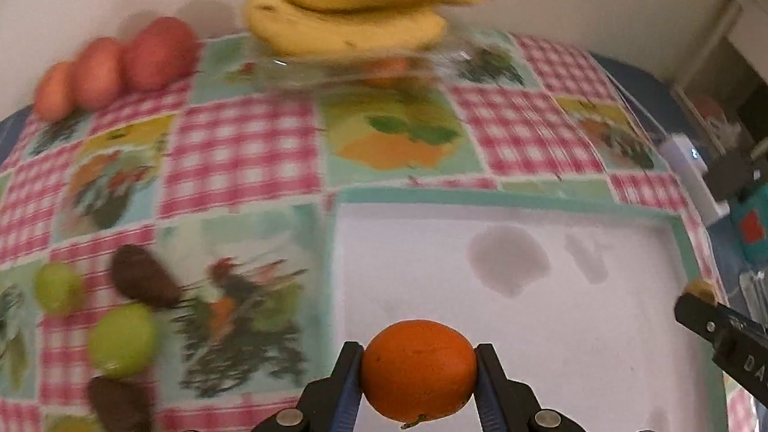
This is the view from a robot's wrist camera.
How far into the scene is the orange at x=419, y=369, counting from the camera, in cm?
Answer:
9.6 centimetres.
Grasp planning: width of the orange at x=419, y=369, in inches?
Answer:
1.4 inches.
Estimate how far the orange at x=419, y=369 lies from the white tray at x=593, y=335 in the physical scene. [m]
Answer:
0.175 metres.
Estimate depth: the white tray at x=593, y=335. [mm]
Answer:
218 millimetres.
